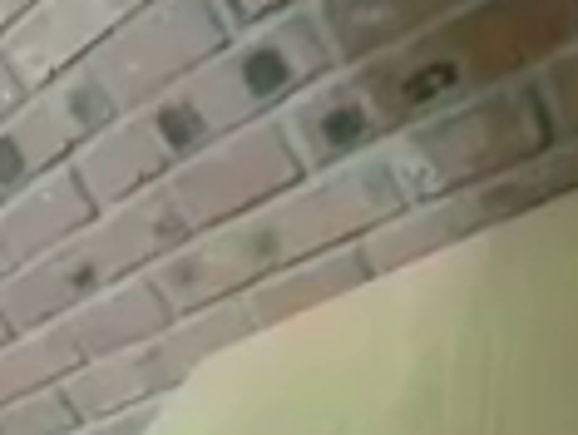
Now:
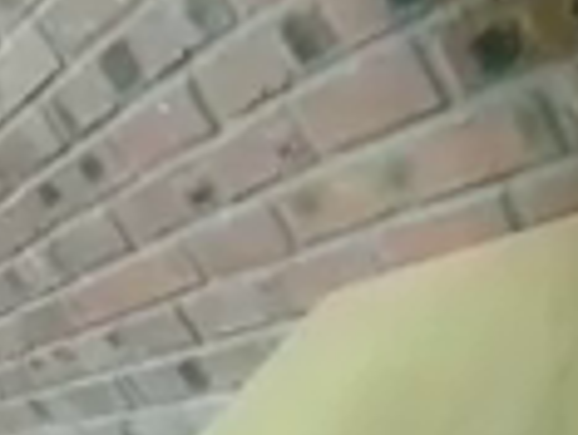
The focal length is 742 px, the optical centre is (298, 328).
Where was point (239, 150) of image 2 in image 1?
[118, 231]
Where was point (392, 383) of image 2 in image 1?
[282, 402]
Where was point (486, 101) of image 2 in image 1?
[337, 171]
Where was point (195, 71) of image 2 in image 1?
[77, 161]
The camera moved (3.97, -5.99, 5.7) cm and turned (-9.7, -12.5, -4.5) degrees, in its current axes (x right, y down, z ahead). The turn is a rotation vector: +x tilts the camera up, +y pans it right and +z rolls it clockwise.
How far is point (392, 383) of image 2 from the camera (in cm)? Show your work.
In image 1: (282, 402)
Lens distortion: small
Corrected for the turn = (282, 402) rotated by (9.7, 12.5, 4.5) degrees = (445, 281)
Parallax in y = 281 - 383 = -102 px
Pixels from centre = 281 - 328 = -47 px
Depth = (focal length * move down - pixels from centre * move ahead) / parallax = (742 * (-5.99) - (-47) * 5.7) / (-102) = (-4444.58 - (-267.9)) / (-102) = -4176.68 / (-102) = 40.9 cm
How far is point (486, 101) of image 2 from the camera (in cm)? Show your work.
In image 1: (337, 171)
Lens distortion: too large to triangulate
Depth ≈ 46.2 cm
